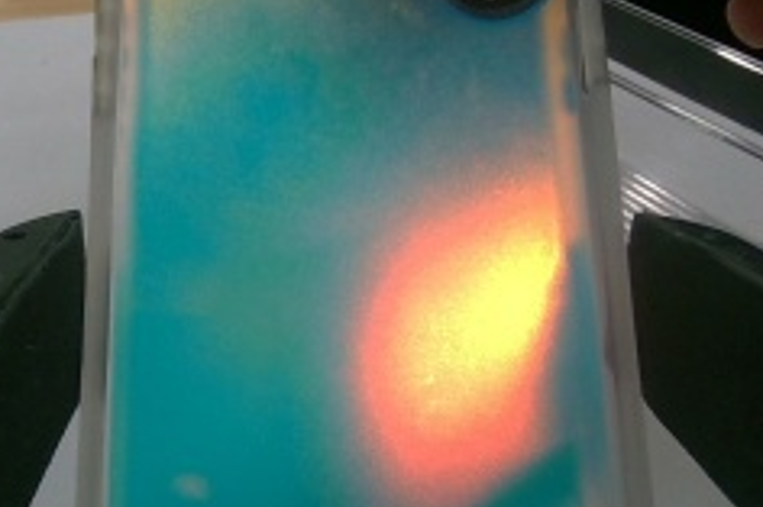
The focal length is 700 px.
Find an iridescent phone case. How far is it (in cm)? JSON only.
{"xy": [360, 473], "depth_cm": 8.0}
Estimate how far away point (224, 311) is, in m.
0.085
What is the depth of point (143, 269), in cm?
8.7
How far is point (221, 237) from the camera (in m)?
0.088
